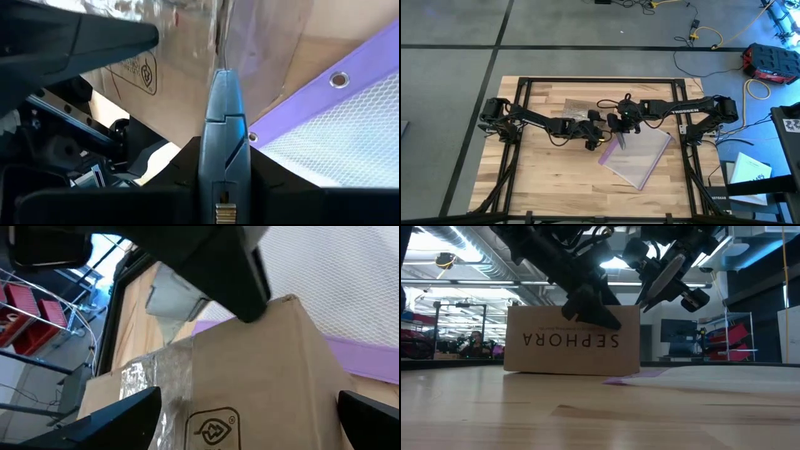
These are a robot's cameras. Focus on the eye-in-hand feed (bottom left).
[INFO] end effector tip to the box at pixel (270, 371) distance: 23 millimeters
